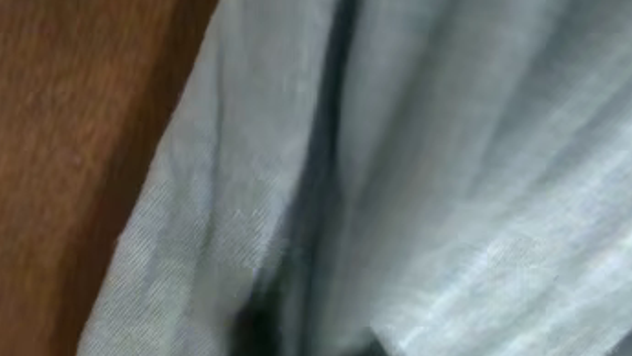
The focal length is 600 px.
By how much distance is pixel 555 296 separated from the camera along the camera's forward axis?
10.2 centimetres

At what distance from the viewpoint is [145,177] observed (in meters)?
0.107

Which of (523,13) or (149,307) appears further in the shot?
(149,307)

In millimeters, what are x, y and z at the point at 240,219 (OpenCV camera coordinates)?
(-13, 7, 104)

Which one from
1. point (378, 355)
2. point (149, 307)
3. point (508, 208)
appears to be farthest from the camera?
point (149, 307)

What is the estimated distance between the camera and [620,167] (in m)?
0.092

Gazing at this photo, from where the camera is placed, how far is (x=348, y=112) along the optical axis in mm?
93

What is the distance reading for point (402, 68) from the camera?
0.292 feet

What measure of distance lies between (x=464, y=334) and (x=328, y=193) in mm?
36

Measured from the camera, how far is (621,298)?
0.329 ft

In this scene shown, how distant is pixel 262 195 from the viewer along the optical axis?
0.332ft

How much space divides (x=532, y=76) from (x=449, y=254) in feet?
0.107

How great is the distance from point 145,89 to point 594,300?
0.273 ft

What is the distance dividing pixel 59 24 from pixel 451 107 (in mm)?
66

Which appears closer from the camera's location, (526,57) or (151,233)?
(526,57)

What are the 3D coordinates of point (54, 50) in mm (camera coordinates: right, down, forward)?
(-45, -22, 99)

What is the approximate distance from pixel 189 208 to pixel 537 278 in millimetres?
61

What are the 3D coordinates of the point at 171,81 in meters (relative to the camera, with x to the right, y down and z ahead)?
(-0.024, -0.016, 0.098)

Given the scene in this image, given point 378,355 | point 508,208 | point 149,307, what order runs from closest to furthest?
point 378,355 < point 508,208 < point 149,307

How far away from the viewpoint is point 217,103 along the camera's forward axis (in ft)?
0.319

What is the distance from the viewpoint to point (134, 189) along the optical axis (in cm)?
10.9

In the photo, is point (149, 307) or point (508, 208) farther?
point (149, 307)

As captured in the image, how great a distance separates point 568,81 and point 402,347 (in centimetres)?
5.5
